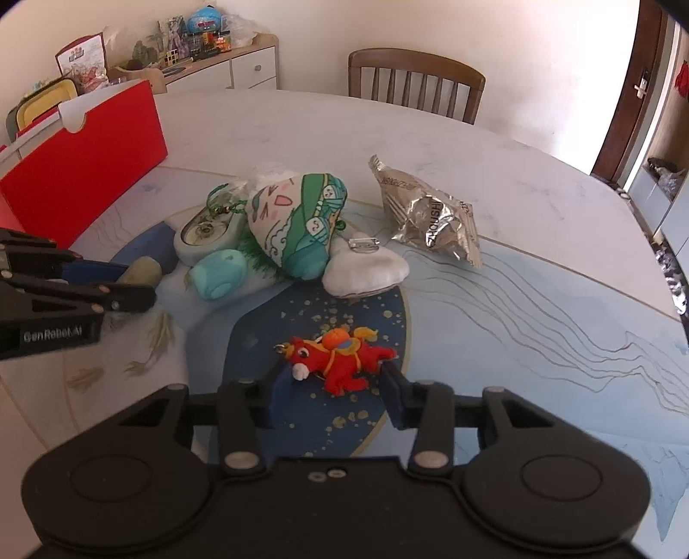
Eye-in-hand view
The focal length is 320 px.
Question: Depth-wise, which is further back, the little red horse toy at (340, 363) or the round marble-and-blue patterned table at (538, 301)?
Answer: round marble-and-blue patterned table

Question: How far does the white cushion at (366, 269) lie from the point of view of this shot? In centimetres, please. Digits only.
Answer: 18.4

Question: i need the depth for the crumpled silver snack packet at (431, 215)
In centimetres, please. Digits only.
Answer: 20.4

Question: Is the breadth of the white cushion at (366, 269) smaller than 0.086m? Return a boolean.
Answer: true

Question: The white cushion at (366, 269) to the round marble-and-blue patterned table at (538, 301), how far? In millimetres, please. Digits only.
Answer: 136

